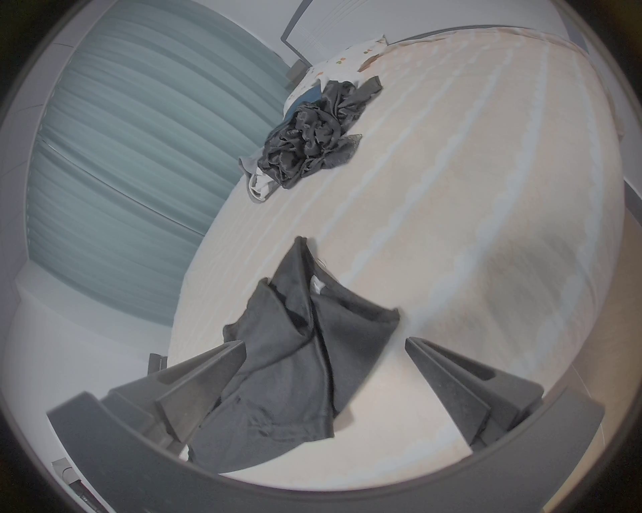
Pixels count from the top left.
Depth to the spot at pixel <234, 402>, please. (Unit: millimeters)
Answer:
197 mm
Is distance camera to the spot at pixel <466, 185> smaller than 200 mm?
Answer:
yes
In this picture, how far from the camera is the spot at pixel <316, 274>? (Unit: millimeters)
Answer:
196 mm
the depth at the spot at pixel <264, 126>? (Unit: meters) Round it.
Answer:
1.25 m
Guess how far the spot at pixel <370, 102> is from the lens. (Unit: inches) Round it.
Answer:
12 in
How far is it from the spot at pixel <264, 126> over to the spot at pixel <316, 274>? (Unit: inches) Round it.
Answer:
65 in
